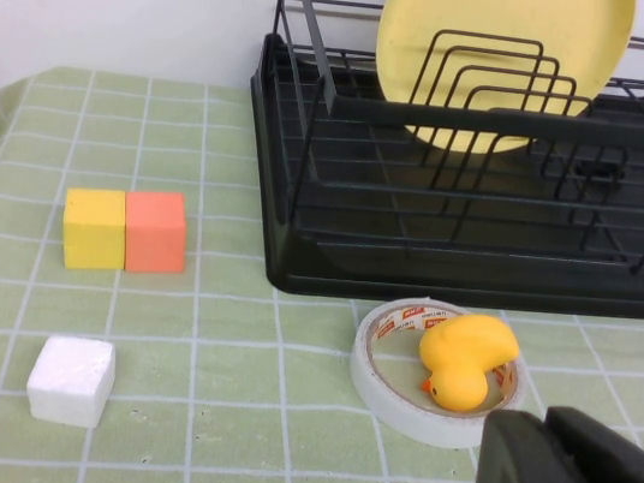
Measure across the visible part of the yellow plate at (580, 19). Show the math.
Real size ≈ 18.8 cm
Edges: (376, 48), (625, 48)
Size in pixels = 625 − 376 = 249 px
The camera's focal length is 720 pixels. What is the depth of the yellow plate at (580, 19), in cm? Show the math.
Distance = focal length × real size ÷ size in pixels = 720 × 18.8 ÷ 249 = 54.4 cm
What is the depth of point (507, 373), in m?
0.417
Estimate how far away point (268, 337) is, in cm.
43.4
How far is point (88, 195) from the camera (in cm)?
45.9
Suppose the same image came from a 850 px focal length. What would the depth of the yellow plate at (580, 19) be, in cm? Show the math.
Distance = focal length × real size ÷ size in pixels = 850 × 18.8 ÷ 249 = 64.2 cm
